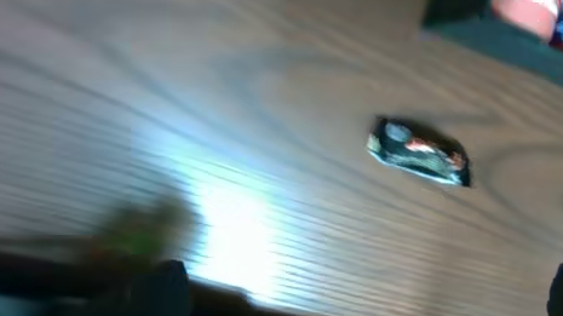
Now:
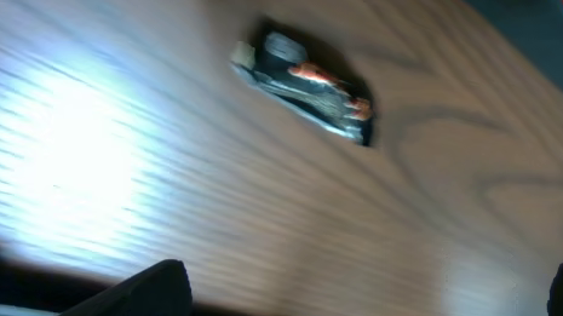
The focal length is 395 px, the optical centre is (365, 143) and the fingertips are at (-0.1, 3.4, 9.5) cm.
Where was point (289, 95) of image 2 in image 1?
[405, 162]
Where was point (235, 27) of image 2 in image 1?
[364, 126]
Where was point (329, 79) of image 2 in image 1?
[430, 145]
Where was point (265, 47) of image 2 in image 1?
[386, 134]
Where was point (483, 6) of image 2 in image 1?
[529, 69]
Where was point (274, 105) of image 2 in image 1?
[396, 171]
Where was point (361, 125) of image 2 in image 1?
[459, 173]
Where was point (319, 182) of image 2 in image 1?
[437, 221]
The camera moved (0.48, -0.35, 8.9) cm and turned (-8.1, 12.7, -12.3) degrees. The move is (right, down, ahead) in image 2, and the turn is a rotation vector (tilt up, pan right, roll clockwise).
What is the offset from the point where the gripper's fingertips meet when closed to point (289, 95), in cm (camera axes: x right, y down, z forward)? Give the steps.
Match in image 1: (405, 162)
Lens distortion: small
Corrected for the turn = (405, 162) rotated by (8.1, -12.7, 12.3) degrees = (319, 105)
Parallax in x = 319 - 289 = 30 px
Pixels from centre = 319 - 365 = -46 px
Depth = (focal length × move right - pixels from centre × move ahead) / parallax = (395 × 0.48 - (-46) × 8.9) / 30 = (189.6 - (-409.4)) / 30 = 599 / 30 = 20.0 cm
Right of the camera = (x - centre x) × depth / focal length = (289 - 365) × 20.0 / 395 = -3.8 cm
Down from the camera = (y - centre y) × depth / focal length = (95 - 143) × 20.0 / 395 = -2.4 cm
From the fingertips = (right, down, depth) - fingertips = (-3.8, -2.4, 20.0) - (-0.1, 3.4, 9.5) = (-3.7, -5.8, 10.5) cm
Would the fingertips close on that exact spot? no
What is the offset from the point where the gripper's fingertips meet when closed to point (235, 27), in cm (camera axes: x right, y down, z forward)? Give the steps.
Match in image 1: (364, 126)
Lens distortion: small
Corrected for the turn = (364, 126) rotated by (8.1, -12.7, 12.3) degrees = (285, 59)
Parallax in x = 285 - 235 = 50 px
Pixels from centre = 285 - 365 = -80 px
Depth = (focal length × move right - pixels from centre × move ahead) / parallax = (395 × 0.48 - (-80) × 8.9) / 50 = (189.6 - (-712)) / 50 = 901.6 / 50 = 18.0 cm
Right of the camera = (x - centre x) × depth / focal length = (235 - 365) × 18.0 / 395 = -5.9 cm
Down from the camera = (y - centre y) × depth / focal length = (27 - 143) × 18.0 / 395 = -5.3 cm
From the fingertips = (right, down, depth) - fingertips = (-5.9, -5.3, 18.0) - (-0.1, 3.4, 9.5) = (-5.8, -8.7, 8.5) cm
Would the fingertips close on that exact spot? no
